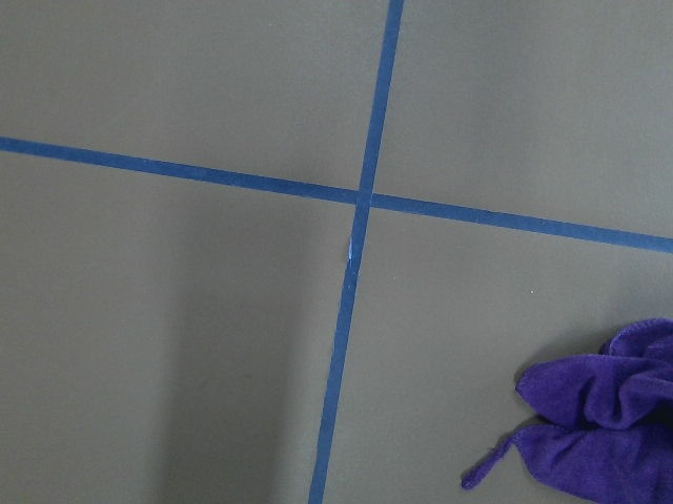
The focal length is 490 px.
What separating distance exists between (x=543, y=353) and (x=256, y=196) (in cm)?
23.3

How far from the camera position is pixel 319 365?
34.7 cm

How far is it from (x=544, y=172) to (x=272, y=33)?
21.8 cm

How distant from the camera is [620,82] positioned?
342mm

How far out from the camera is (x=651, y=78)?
34.1cm

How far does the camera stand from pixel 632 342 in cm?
33.7

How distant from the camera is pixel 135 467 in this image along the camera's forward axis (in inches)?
13.82

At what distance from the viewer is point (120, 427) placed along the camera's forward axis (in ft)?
1.154

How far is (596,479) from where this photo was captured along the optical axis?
0.313m

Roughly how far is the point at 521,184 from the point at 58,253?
33.7 centimetres

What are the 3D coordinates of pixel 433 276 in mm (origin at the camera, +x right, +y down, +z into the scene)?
(68, 19, 345)

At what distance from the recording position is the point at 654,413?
298mm

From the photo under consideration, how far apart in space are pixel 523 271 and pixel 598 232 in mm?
60

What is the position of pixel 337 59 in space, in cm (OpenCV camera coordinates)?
(-0.1, -13.7, 34.9)

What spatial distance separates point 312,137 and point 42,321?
0.239 m

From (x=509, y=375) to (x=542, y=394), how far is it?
0.024 meters

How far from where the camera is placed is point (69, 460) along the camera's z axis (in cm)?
35.3

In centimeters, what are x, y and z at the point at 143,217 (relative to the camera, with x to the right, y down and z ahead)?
(-14.1, -2.4, 35.3)
